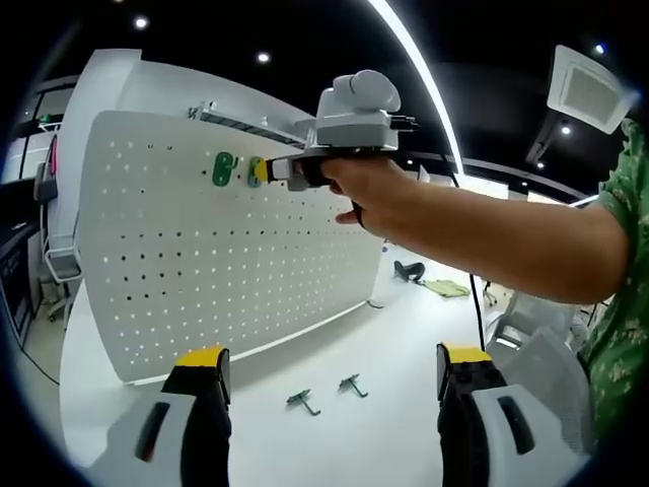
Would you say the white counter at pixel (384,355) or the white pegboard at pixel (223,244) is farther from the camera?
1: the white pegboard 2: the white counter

2: the white counter

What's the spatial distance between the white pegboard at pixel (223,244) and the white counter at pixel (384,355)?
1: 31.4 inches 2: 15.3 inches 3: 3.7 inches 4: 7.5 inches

2: 15.3 inches

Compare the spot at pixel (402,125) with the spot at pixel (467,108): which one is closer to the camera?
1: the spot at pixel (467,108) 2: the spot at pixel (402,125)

2: the spot at pixel (402,125)

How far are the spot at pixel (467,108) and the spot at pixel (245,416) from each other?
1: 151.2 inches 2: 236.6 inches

1: 151.2 inches

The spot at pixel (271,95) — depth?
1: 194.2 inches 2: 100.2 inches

2: 100.2 inches

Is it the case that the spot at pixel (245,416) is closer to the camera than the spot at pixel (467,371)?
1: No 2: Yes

1: No

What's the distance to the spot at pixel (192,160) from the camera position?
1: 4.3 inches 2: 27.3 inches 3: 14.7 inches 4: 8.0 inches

4: 8.0 inches

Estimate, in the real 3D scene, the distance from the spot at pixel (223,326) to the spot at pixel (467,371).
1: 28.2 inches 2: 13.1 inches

2: 13.1 inches

